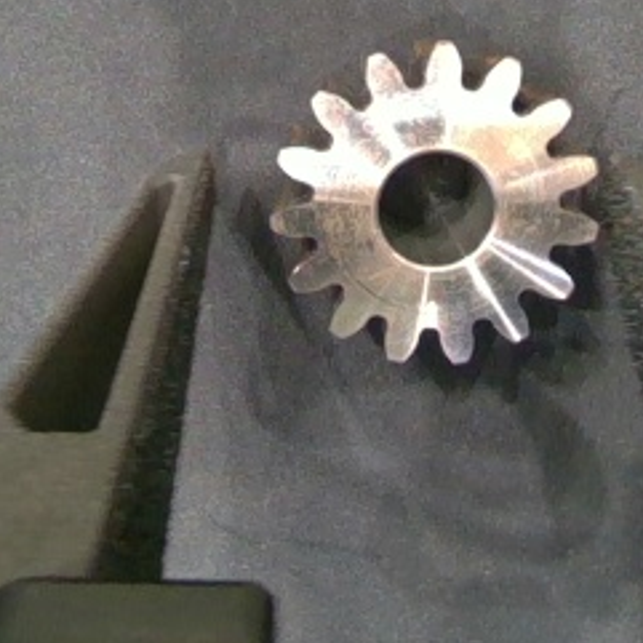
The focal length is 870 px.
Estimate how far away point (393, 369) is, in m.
0.142
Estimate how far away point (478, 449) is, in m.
0.146
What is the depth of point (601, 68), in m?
0.132
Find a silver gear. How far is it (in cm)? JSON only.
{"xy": [436, 121], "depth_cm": 11.0}
